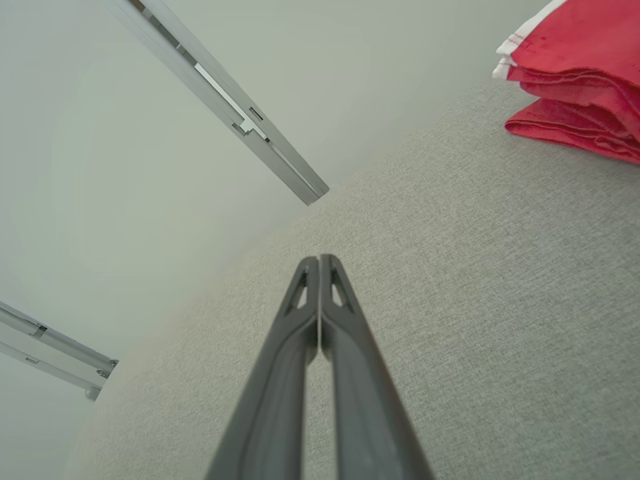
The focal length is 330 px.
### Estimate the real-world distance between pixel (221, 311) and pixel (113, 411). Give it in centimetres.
Approximately 25.7 cm.

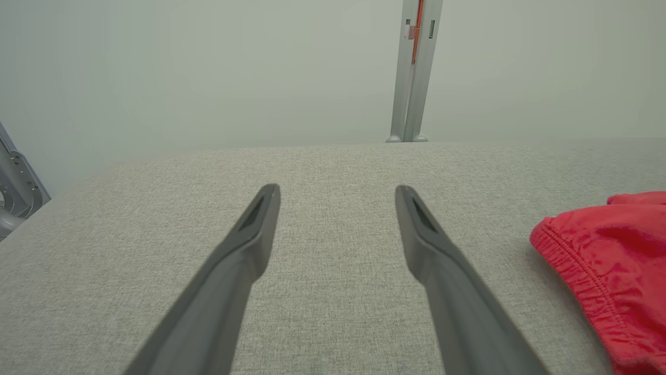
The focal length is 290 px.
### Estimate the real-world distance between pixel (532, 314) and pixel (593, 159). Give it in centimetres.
Approximately 29.5 cm.

